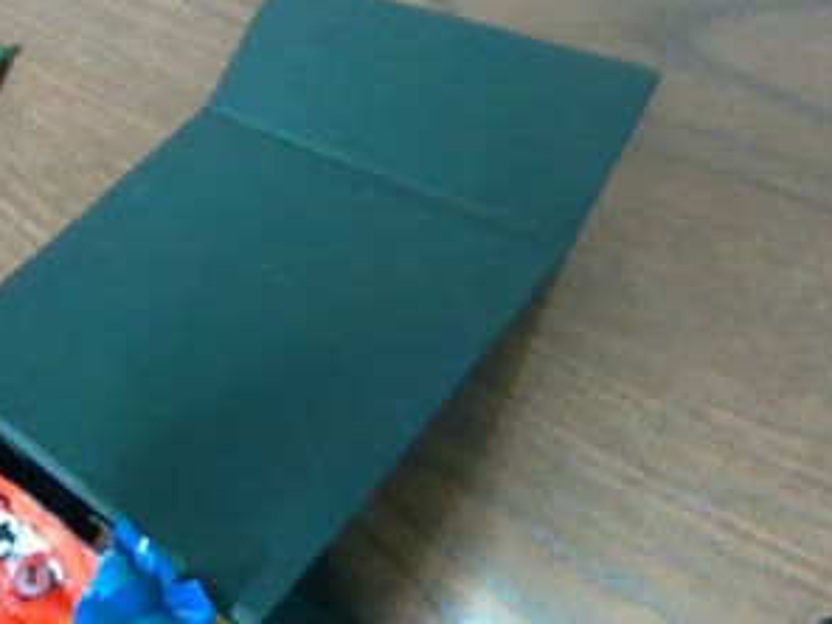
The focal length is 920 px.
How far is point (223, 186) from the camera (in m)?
0.41
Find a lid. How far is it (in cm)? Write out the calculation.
Location: (223, 349)
Edge pixels: (87, 496), (472, 26)
Apparent size = sqrt((472 - 87)^2 + (496 - 26)^2) = 608 px
True size: about 25.2 cm
Distance from the camera = focal length * true size / apparent size = 920 * 25.2 / 608 = 38.1 cm
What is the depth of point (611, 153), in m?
0.35
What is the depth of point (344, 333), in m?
0.35
